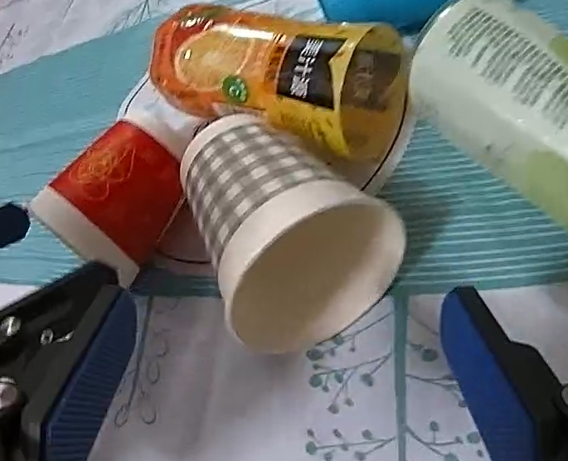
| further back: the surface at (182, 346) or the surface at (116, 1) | the surface at (116, 1) |
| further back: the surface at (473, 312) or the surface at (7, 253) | the surface at (7, 253) |
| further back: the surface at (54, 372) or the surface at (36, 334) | the surface at (36, 334) |
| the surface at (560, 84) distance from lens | 14.8 centimetres |
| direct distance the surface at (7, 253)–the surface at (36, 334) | 21.3 centimetres |
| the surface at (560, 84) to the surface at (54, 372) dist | 16.7 centimetres |
